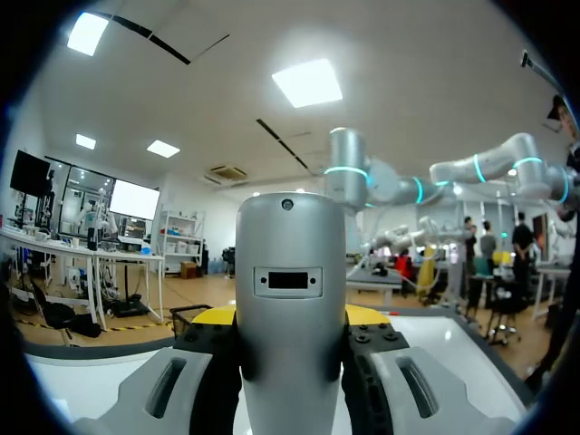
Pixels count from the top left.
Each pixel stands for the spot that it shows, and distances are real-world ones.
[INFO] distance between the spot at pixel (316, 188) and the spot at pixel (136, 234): 4.04 m
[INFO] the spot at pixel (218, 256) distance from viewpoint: 5.14 m
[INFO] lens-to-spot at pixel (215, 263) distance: 5.00 m
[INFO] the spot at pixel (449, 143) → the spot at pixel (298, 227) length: 3.43 m
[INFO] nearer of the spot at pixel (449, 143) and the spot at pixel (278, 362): The spot at pixel (278, 362)
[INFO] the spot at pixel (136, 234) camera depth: 1.63 m
